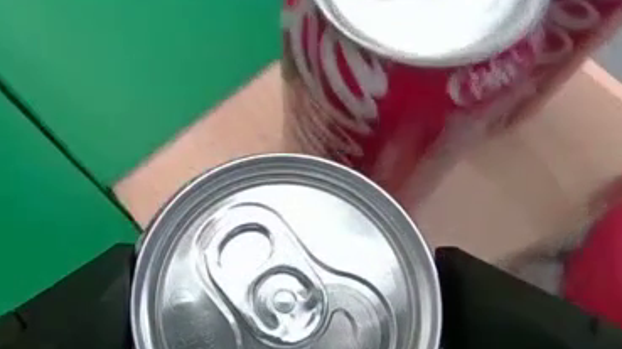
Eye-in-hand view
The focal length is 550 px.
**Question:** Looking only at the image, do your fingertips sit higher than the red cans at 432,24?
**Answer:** No.

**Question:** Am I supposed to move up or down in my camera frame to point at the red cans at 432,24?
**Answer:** Camera frame says up.

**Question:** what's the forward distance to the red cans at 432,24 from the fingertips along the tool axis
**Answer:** I'd say 3.2 cm.

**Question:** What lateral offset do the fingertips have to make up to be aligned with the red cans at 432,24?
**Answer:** Roughly 3.4 cm right.

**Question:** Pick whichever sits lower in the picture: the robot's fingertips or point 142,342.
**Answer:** In the picture, point 142,342 appears lower than the robot's fingertips.

